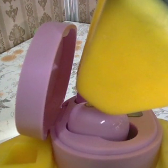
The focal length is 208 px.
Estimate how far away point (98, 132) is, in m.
0.062
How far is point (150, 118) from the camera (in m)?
0.075
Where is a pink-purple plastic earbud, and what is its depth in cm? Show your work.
Position in the image: (96, 123)
Edges: (69, 115), (129, 128)
Apparent size = √((129 - 69)² + (128 - 115)²) = 61 px
Actual size ≈ 2.0 cm
Distance from the camera = focal length × actual size / apparent size = 208 × 2.0 / 61 = 6.8 cm
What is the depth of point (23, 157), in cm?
6.8
